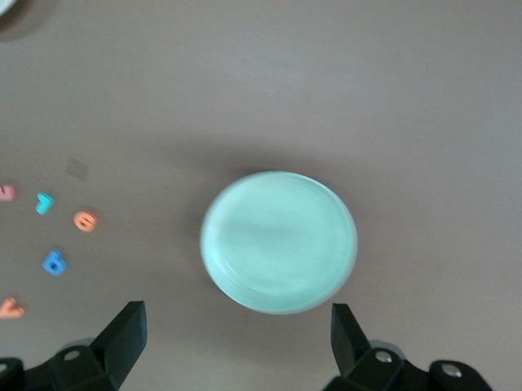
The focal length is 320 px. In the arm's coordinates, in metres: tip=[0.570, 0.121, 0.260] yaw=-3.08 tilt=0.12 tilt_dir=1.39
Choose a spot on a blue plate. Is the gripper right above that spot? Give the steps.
Blue plate: pixel (280, 234)
Where the gripper would land: (258, 198)
Offset right in the picture ≈ 0.029 m
Offset up in the picture ≈ -0.051 m
Picture right, in the arm's axes = (cos(yaw), sin(yaw)) = (cos(-3.08), sin(-3.08)) = (-0.998, -0.062)
Picture up, in the arm's axes = (-sin(yaw), cos(yaw)) = (0.062, -0.998)
Move = offset right · picture right + offset up · picture up = 0.029 · (-0.998, -0.062) + (-0.051) · (0.062, -0.998) = (-0.032, 0.049) m
New position = tip + move = (0.570, 0.121) + (-0.032, 0.049) = (0.538, 0.170) m
Length of the move = √((-0.032)² + 0.049²) = 0.059 m
Lined up (within 0.02 m)? 0.059 ≥ 0.02, so no
